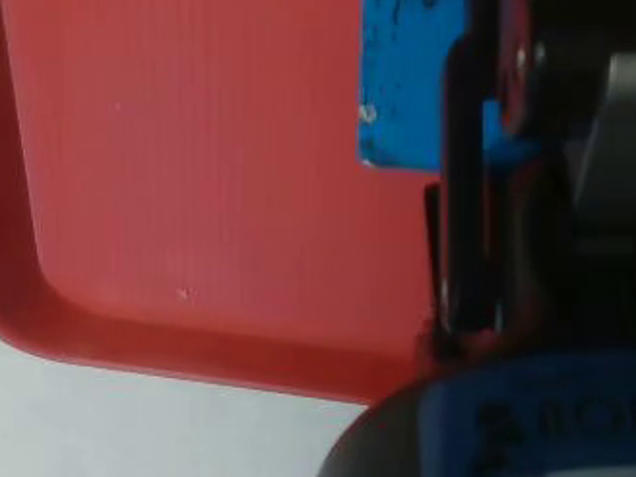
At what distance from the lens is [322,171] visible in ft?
1.07

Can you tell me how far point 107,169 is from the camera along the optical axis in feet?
1.10

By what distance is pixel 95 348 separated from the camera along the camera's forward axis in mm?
377

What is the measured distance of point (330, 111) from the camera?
311 millimetres

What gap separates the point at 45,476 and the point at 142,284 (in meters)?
0.12

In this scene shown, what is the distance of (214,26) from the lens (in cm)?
29.6

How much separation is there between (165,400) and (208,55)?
152 mm

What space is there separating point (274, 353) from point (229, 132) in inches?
3.42

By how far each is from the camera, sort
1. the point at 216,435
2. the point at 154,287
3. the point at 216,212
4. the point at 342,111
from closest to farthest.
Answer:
the point at 342,111
the point at 216,212
the point at 154,287
the point at 216,435

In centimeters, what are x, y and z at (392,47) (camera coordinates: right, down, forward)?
(1.4, -3.6, 22.1)

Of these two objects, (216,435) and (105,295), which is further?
(216,435)

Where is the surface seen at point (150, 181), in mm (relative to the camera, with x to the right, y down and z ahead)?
(-48, -16, 336)

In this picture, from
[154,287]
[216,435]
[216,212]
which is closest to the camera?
[216,212]

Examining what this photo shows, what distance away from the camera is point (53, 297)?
37.5cm

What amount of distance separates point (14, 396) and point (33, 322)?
0.06 meters

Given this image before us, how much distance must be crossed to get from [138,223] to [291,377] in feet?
0.23

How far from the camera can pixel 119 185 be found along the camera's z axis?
33.9cm

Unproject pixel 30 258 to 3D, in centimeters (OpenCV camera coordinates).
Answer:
(-8.8, 0.6, 36.2)

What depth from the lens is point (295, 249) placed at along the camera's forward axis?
0.35m

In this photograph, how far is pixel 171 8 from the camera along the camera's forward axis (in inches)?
11.58

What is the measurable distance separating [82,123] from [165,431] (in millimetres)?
141

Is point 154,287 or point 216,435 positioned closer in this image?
point 154,287

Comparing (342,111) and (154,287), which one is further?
(154,287)
